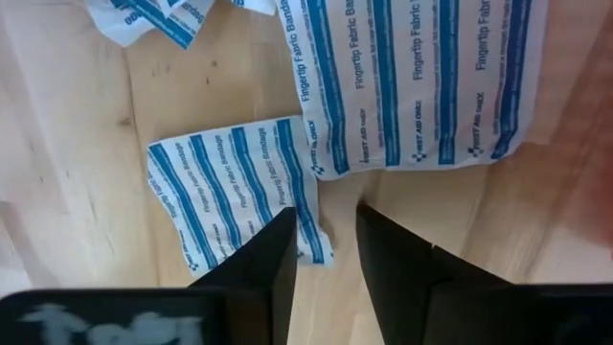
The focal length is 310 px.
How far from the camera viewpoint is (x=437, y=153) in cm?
9.4

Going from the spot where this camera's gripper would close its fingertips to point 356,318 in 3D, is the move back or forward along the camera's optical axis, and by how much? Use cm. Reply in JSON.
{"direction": "forward", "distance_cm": 2.4}

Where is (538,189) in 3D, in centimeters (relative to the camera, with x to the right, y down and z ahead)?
(7.0, 0.5, 9.2)

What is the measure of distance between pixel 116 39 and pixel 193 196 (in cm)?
5.9

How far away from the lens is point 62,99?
0.115m

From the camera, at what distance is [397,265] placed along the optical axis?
76 millimetres

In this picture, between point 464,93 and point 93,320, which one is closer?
point 93,320

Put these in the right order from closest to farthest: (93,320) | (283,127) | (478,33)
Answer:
(93,320) < (478,33) < (283,127)

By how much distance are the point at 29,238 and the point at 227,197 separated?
122mm

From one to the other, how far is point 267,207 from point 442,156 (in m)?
0.062

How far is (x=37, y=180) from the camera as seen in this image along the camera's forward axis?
138 mm

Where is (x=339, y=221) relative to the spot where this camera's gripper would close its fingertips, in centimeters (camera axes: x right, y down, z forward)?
(0.2, 0.0, 0.4)

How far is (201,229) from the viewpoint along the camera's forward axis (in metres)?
0.128

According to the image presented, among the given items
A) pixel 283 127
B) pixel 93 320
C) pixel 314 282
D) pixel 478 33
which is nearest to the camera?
pixel 93 320

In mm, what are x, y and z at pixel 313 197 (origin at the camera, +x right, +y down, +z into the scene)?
(3, 9, 110)

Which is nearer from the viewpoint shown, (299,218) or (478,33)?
(478,33)

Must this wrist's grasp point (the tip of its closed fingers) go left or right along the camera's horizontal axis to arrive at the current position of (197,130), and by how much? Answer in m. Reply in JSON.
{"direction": "left", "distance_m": 0.048}

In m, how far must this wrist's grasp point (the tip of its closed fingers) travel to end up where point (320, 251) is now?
0.017

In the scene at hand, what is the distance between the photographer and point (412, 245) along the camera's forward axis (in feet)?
0.252

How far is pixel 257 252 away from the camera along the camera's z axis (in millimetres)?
73

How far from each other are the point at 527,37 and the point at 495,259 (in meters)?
0.070

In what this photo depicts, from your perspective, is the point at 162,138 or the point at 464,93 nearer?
the point at 464,93

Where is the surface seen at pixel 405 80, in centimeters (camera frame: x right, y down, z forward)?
(2.8, -2.5, 8.6)

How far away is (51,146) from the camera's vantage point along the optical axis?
0.127m

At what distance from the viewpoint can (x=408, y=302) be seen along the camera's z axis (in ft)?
0.232

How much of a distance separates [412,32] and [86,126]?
4.71 inches

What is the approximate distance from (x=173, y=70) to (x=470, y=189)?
10.2cm
